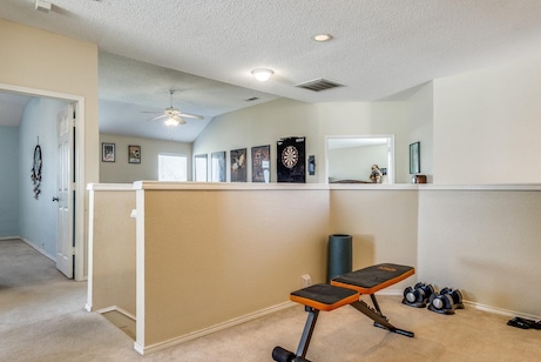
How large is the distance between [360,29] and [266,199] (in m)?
2.00

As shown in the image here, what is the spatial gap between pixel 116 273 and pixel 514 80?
4986 mm

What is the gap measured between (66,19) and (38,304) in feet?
8.89

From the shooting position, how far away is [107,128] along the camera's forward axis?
8.68 metres

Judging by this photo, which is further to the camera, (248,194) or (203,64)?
(203,64)

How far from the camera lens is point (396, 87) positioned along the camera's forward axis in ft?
18.0

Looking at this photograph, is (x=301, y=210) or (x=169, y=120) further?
(x=169, y=120)

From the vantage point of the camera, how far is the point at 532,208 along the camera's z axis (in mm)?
3007

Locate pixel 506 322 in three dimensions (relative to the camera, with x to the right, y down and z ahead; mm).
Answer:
(1945, 1173, 2878)

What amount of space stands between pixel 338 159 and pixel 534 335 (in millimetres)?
7524

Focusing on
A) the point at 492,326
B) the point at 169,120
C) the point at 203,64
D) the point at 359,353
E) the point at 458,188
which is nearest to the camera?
the point at 359,353

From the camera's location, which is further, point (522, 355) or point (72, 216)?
point (72, 216)

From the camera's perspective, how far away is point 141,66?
5202 millimetres

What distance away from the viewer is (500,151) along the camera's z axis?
437 cm

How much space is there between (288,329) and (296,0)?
2708 millimetres

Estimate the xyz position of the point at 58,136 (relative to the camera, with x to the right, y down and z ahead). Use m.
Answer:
(-2.97, -0.61, 4.63)

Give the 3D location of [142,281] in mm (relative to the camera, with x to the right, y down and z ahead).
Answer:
(-843, 661, 2184)

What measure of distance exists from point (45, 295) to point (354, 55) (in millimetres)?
4315

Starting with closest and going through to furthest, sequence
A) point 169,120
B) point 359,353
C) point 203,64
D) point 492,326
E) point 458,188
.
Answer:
point 359,353 < point 492,326 < point 458,188 < point 203,64 < point 169,120

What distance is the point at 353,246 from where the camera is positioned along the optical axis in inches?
144

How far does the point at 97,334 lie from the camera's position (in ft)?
7.99

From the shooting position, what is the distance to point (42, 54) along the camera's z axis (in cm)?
351

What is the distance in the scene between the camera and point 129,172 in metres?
9.35
